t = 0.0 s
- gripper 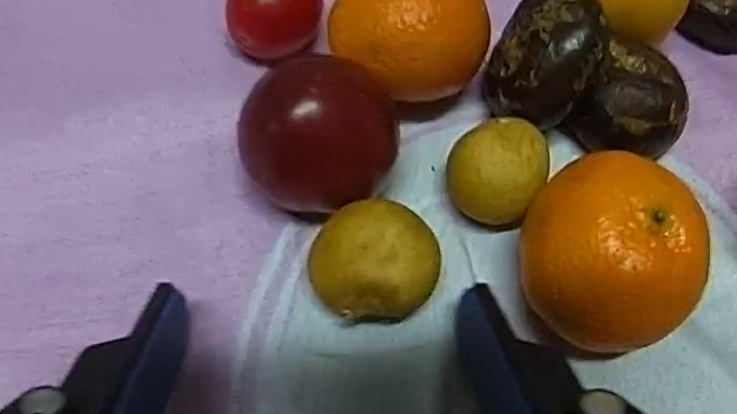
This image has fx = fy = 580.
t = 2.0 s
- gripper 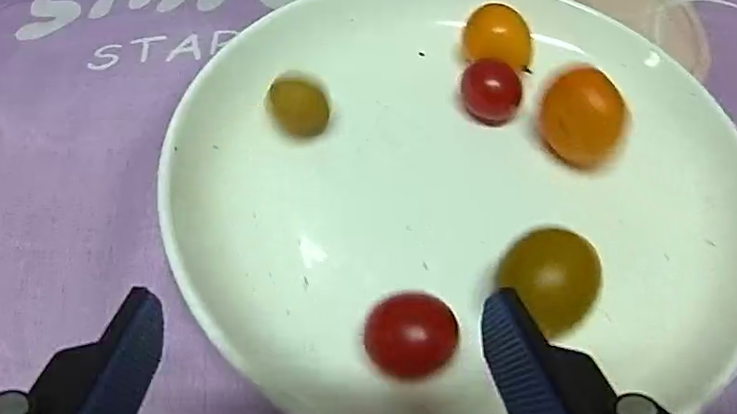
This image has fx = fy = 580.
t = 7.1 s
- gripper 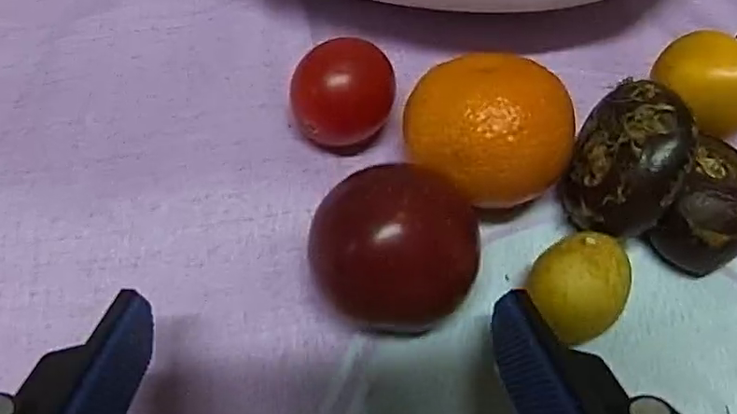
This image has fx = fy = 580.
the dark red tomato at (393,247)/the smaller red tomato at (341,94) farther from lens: The smaller red tomato.
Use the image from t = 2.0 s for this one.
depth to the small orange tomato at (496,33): 270 mm.
